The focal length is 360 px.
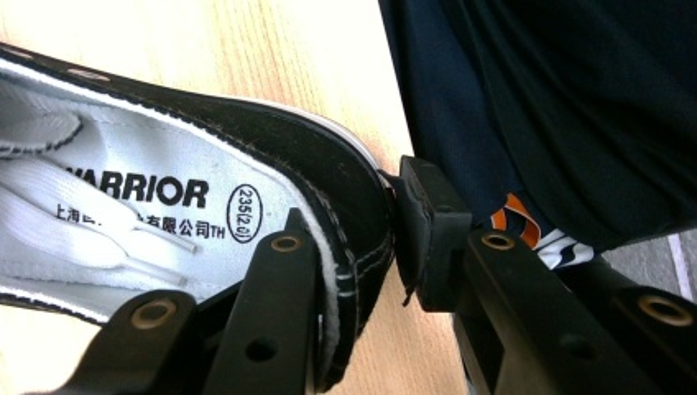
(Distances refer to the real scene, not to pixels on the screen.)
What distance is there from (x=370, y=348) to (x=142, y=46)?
148 mm

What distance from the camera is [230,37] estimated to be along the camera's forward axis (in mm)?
139

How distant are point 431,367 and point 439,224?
90 millimetres

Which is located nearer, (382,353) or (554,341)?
(554,341)

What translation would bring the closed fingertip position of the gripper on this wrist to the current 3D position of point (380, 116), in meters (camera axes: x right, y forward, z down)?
(0.003, 0.032, -0.035)

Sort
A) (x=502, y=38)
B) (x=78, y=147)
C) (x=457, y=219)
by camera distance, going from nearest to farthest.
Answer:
(x=457, y=219) → (x=78, y=147) → (x=502, y=38)

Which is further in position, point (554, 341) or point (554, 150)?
point (554, 150)

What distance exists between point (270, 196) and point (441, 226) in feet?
0.204

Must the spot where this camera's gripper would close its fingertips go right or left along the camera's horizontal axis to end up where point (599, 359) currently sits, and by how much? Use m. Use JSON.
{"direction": "right", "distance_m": 0.025}

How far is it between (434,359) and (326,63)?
0.126m

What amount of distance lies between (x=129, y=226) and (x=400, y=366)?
0.375 ft

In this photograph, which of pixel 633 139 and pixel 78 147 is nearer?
pixel 78 147

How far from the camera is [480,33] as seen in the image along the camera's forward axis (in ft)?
0.557

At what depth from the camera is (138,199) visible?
12.2cm

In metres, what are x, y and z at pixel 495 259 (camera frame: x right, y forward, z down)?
(0.029, 0.071, 0.012)

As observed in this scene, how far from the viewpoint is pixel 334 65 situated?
0.141m

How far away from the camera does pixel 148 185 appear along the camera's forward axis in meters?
0.122

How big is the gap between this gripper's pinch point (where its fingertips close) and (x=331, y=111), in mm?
50

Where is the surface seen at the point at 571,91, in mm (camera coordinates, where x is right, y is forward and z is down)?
(107, 171, -51)

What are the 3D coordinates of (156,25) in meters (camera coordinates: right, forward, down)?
(-0.074, 0.137, -0.067)

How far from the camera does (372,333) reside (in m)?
0.142

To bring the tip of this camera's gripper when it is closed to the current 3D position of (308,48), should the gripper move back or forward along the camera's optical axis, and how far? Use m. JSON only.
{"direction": "forward", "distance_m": 0.029}

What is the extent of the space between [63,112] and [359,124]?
10.3 cm

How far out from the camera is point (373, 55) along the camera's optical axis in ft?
0.463

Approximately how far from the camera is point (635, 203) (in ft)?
0.597

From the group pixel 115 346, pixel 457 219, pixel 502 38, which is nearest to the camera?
pixel 115 346

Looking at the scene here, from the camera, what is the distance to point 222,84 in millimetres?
139
